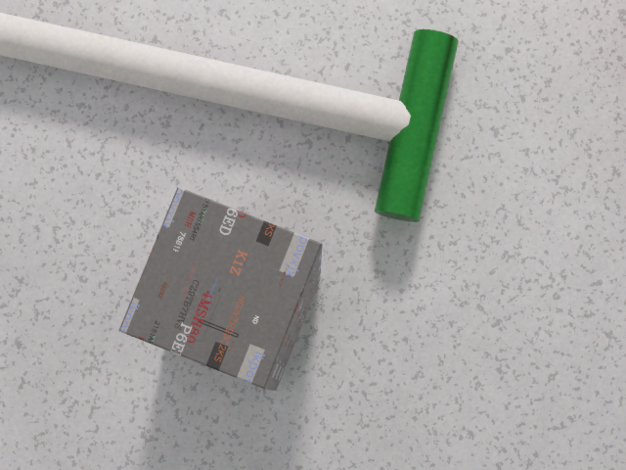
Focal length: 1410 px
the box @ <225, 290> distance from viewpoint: 63.6 centimetres
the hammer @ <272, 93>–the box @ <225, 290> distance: 21.5 centimetres
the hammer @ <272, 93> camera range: 82.2 centimetres
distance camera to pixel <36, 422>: 82.6 centimetres
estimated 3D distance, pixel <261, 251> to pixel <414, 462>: 23.8 centimetres
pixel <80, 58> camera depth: 82.6 centimetres
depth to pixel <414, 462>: 82.3 centimetres
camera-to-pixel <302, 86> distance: 82.4 centimetres
